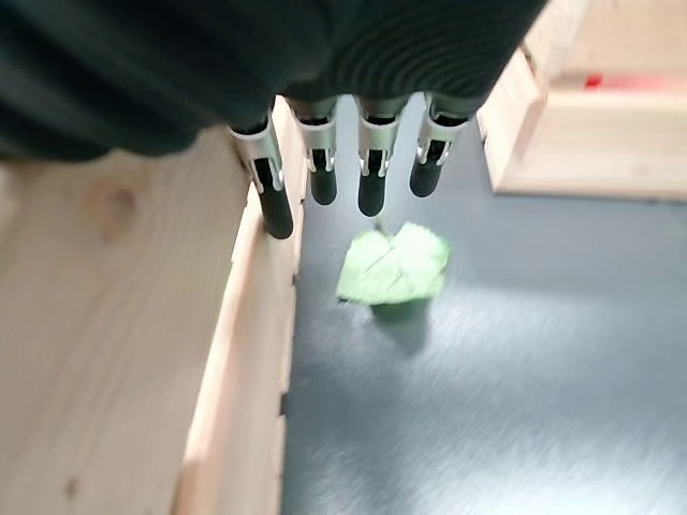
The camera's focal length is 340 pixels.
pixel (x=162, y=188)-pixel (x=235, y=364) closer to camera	pixel (x=162, y=188)
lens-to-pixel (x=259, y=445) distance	5 inches
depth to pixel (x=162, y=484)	3 inches
